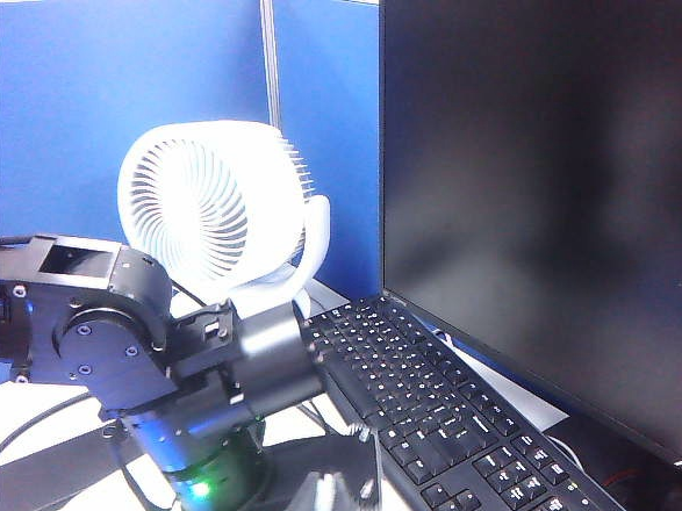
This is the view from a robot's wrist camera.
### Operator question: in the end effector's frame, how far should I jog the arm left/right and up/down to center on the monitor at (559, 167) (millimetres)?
125 millimetres right, then 39 millimetres down

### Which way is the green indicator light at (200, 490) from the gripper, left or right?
Left

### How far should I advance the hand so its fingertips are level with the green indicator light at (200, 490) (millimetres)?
Approximately 133 millimetres

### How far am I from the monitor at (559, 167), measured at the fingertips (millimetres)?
Approximately 303 millimetres

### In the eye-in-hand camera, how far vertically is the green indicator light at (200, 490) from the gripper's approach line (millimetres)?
184 millimetres down

